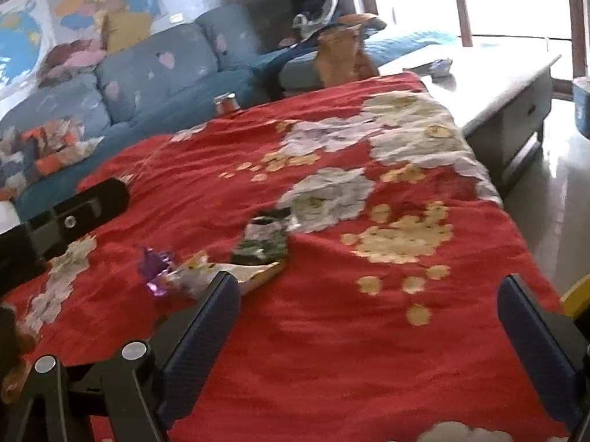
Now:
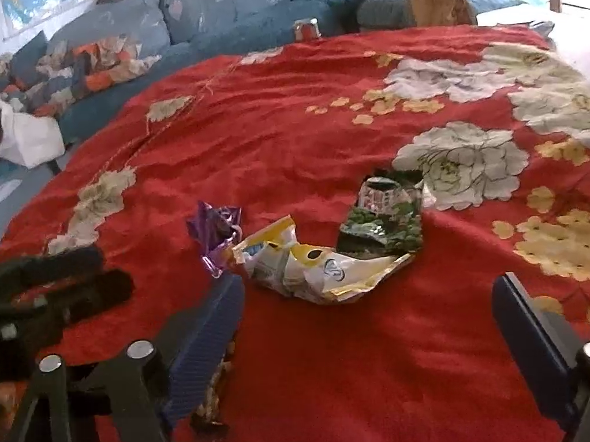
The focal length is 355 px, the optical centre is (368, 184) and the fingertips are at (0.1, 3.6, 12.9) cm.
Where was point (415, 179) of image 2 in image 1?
[286, 213]
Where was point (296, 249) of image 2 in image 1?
[203, 267]
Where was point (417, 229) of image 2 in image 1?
[283, 245]
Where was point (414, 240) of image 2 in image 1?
[281, 253]
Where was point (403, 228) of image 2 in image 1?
[274, 247]
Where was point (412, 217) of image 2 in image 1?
[280, 239]
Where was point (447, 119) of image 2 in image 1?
[319, 167]
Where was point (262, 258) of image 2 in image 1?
[185, 277]
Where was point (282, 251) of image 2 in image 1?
[196, 270]
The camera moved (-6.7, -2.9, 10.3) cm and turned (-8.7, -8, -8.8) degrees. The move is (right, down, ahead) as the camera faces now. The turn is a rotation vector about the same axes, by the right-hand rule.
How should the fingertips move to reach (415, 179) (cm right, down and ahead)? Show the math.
Same point in image 1: (286, 213)
Lens distortion: small
With the camera's turn undone = (286, 213) rotated by (8.7, 8, 8.8) degrees = (337, 150)
Parallax in x = 337 − 415 = -78 px
Pixels from centre = 337 − 368 = -31 px
Depth = (focal length × move right − pixels from centre × move ahead) / parallax = (355 × (-6.7) − (-31) × 10.3) / (-78) = (-2378.5 − (-319.3)) / (-78) = -2059.2 / (-78) = 26.4 cm
Right of the camera = (x − centre x) × depth / focal length = (415 − 368) × 26.4 / 355 = 3.5 cm
Down from the camera = (y − centre y) × depth / focal length = (179 − 184) × 26.4 / 355 = -0.4 cm
Offset = (right, down, depth) − fingertips = (3.5, -0.4, 26.4) − (0.1, 3.6, 12.9) = (3.4, -4.0, 13.5) cm
Between the fingers? no
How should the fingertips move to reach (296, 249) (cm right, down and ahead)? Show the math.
Same point in image 1: (203, 267)
Lens distortion: too large to triangulate
Estimated depth ≈ 19.8 cm
Right of the camera = (x − centre x) × depth / focal length = (296 − 368) × 19.8 / 355 = -4.0 cm
Down from the camera = (y − centre y) × depth / focal length = (249 − 184) × 19.8 / 355 = 3.6 cm
Offset = (right, down, depth) − fingertips = (-4.0, 3.6, 19.8) − (0.1, 3.6, 12.9) = (-4.1, 0.0, 6.9) cm
Between the fingers? no
